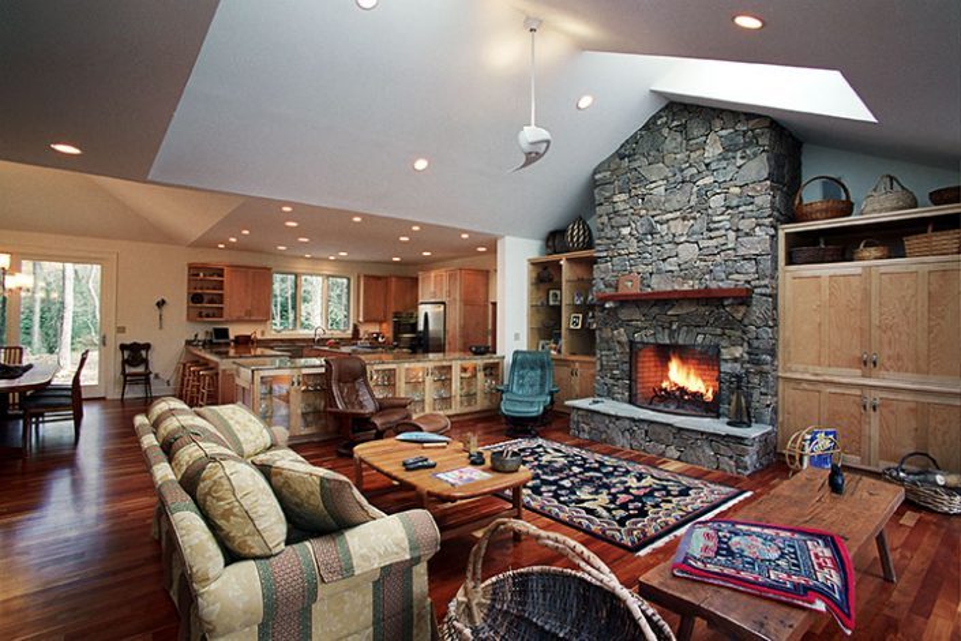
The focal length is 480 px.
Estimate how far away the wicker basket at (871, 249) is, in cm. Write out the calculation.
Edges: (853, 251), (890, 251)
True span across the line of sight ~ 32.6 cm
Span in pixels = 890 - 853 = 37 px
Distance = focal length * true span / span in pixels = 480 * 32.6 / 37 = 422.9 cm
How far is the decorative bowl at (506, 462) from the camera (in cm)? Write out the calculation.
Edges: (490, 461), (522, 461)
True span across the line of sight ~ 20.6 cm
Span in pixels = 522 - 490 = 32 px
Distance = focal length * true span / span in pixels = 480 * 20.6 / 32 = 309.0 cm
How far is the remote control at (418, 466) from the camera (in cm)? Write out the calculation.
Edges: (403, 467), (436, 463)
True span across the line of sight ~ 21.6 cm
Span in pixels = sqrt((436 - 403)**2 + (467 - 463)**2) = 33 px
Distance = focal length * true span / span in pixels = 480 * 21.6 / 33 = 314.2 cm
